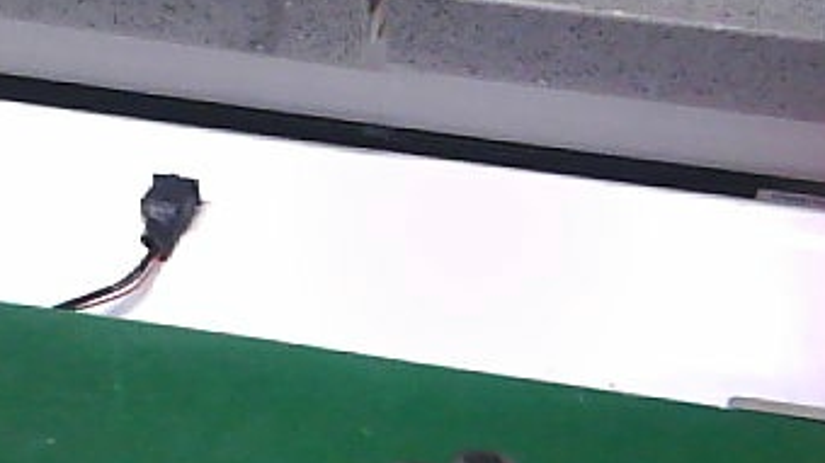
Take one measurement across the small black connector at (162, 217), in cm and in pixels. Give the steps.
Actual size ≈ 3.5 cm
Endpoints: (147, 245), (185, 178)
Size in pixels = √((185 − 147)² + (245 − 178)²) = 77 px
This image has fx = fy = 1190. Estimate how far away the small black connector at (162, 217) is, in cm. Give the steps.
Depth = focal length × actual size ÷ size in pixels = 1190 × 3.5 ÷ 77 = 54.1 cm
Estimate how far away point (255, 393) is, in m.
0.370
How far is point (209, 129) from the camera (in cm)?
56.8
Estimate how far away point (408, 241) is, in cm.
51.6
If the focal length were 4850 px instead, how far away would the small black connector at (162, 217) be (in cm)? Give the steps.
Depth = focal length × actual size ÷ size in pixels = 4850 × 3.5 ÷ 77 = 220.5 cm
